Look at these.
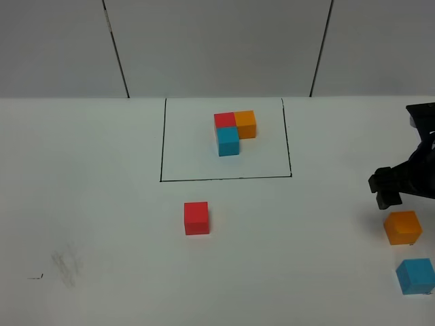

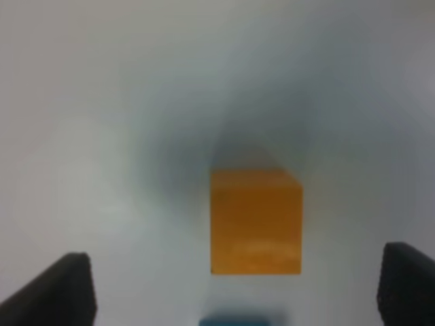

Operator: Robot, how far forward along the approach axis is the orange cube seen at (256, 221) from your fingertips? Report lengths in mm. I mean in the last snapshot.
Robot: 59
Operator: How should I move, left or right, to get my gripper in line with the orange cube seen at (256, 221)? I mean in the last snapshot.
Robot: right
